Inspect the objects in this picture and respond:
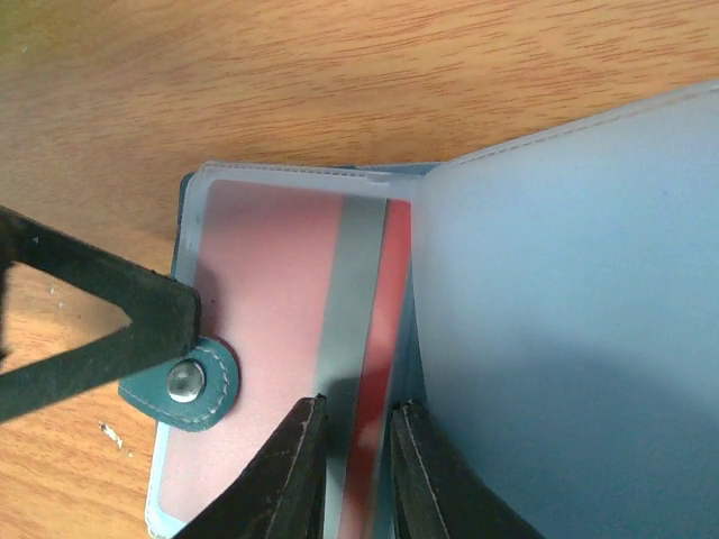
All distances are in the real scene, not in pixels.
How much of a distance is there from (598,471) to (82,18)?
217 mm

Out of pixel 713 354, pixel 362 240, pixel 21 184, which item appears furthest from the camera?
pixel 21 184

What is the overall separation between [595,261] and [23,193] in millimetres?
204

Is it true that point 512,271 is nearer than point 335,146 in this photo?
Yes

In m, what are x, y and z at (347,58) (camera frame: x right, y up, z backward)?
(-0.002, 0.054, -0.113)

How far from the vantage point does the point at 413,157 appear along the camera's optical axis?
0.10 meters

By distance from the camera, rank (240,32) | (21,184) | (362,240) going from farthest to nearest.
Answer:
(21,184), (240,32), (362,240)

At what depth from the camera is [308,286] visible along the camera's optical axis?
0.319 feet

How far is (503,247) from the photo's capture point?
8.3cm

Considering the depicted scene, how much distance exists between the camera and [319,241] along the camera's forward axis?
0.10m

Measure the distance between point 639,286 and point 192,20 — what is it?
0.479ft

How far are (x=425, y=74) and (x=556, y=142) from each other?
0.117ft

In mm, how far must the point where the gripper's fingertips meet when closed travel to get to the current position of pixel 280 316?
29

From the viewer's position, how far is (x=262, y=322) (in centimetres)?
10.1

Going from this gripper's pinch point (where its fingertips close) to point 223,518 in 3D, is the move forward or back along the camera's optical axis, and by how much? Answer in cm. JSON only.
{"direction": "back", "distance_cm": 4.3}

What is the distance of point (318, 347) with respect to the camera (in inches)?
3.76

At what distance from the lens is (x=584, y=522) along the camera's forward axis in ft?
0.25

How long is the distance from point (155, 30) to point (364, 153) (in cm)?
9.6

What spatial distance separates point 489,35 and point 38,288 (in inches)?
6.92

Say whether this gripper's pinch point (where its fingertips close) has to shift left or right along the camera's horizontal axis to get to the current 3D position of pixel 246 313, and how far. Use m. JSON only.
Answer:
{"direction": "left", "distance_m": 0.026}

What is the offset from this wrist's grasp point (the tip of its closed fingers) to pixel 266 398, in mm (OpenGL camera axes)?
(-21, 4, -4)

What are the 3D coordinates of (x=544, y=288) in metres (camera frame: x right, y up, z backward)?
(0.034, -0.004, -0.080)

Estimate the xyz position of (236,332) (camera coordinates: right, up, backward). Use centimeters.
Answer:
(-2.8, -1.6, -10.4)

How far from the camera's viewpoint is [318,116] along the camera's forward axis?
116mm

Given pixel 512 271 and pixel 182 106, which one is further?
pixel 182 106

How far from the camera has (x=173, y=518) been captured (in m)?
0.11

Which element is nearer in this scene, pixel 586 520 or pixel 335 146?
pixel 586 520
